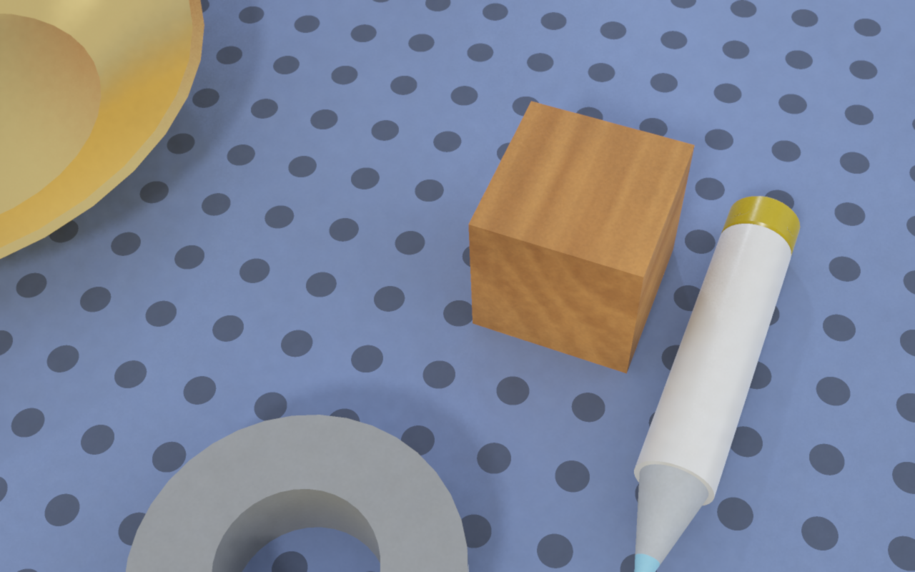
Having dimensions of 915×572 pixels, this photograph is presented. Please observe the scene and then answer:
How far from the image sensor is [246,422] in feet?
0.823

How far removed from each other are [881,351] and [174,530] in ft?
0.526

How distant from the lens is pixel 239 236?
282 millimetres

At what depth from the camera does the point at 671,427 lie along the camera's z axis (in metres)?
0.229

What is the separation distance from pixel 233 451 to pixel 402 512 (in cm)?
3.7

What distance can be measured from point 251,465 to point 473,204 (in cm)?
9.5

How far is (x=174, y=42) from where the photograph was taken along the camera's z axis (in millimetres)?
294

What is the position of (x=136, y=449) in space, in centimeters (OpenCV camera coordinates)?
(-7.1, 3.6, 24.8)

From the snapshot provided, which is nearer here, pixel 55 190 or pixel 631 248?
pixel 631 248

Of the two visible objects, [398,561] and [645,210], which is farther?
[645,210]

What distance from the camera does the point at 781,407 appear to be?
24.9cm

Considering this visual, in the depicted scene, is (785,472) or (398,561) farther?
(785,472)

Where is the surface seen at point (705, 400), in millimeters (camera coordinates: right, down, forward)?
(51, 24, 231)

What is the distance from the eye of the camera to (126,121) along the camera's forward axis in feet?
0.954

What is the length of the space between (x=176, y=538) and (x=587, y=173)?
11.2 centimetres

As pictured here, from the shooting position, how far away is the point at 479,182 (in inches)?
11.38

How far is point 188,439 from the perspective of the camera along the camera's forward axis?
9.81 inches
